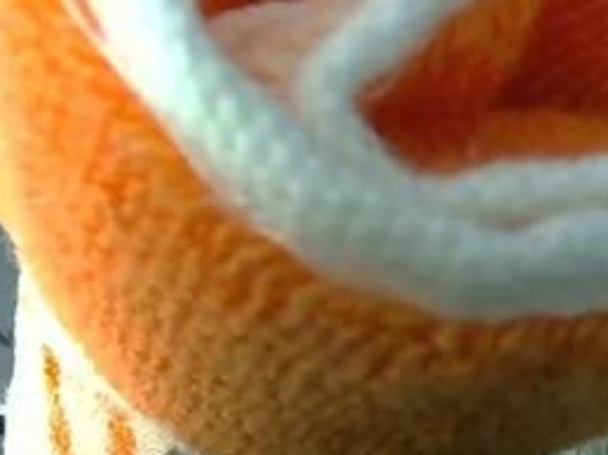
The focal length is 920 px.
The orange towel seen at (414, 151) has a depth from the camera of 3 in.
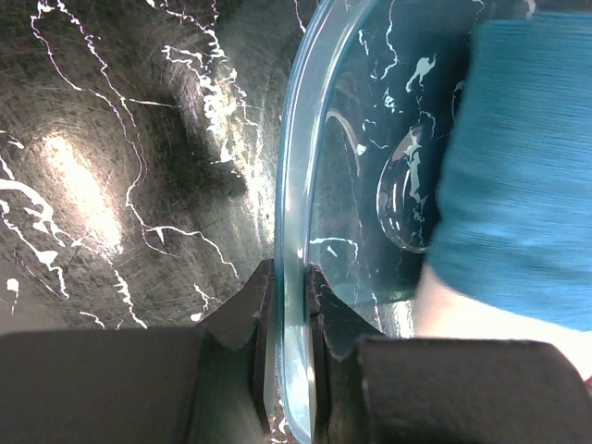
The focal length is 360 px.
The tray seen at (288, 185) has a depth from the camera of 5 in.
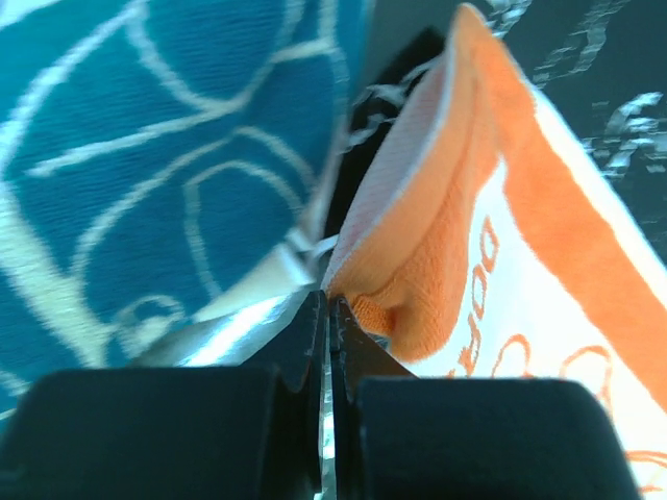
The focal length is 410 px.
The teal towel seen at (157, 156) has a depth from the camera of 4 in.
